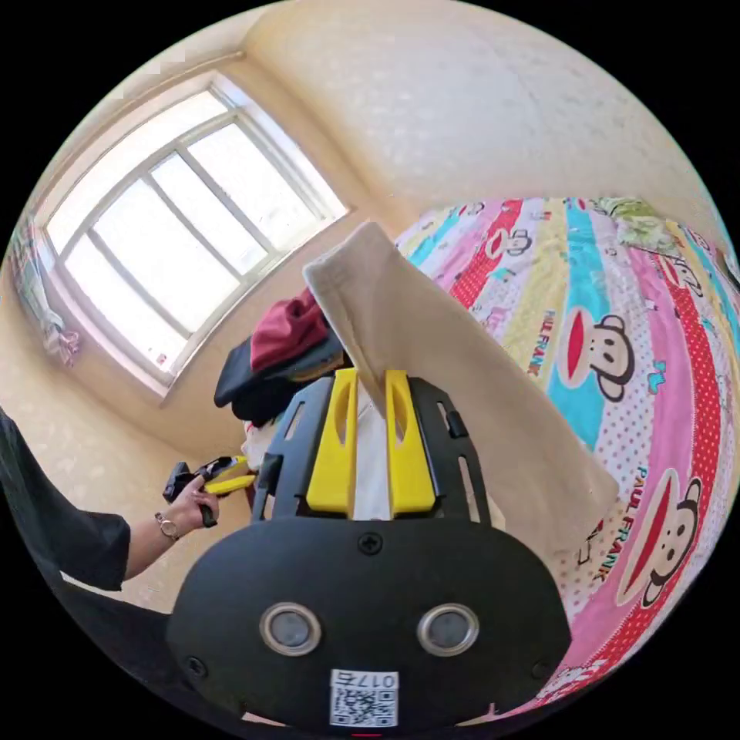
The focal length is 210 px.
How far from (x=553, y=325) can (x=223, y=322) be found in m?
1.50

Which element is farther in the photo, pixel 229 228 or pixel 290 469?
pixel 229 228

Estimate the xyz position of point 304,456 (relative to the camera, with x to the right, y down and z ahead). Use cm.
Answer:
(-2.3, 2.8, 7.2)

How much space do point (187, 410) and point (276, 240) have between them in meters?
1.33

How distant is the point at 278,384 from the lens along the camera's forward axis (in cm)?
60.6

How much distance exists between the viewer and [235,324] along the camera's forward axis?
3.753ft

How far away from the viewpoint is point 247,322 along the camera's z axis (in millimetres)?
1181

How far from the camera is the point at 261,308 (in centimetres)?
120.5

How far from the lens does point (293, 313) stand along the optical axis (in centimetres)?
60.8

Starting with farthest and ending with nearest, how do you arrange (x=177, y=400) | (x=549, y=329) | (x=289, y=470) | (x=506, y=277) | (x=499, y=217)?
(x=177, y=400) > (x=499, y=217) > (x=506, y=277) > (x=549, y=329) > (x=289, y=470)

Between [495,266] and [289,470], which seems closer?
[289,470]

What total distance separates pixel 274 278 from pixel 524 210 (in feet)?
4.67

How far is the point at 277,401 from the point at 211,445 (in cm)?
108.3

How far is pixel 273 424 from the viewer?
68.6cm

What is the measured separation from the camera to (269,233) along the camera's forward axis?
4.152 ft

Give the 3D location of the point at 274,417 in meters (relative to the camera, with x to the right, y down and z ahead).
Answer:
(-0.325, 0.133, 0.679)

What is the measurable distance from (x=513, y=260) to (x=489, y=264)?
82mm

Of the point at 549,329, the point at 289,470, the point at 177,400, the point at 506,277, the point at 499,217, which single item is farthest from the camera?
the point at 177,400

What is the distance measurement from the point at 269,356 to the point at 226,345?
2.758 ft

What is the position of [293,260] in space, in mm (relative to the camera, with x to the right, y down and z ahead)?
(-501, -759, 1231)

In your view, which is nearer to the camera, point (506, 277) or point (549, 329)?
point (549, 329)

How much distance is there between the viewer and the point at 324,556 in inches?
1.62

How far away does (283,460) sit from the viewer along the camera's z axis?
0.236 ft
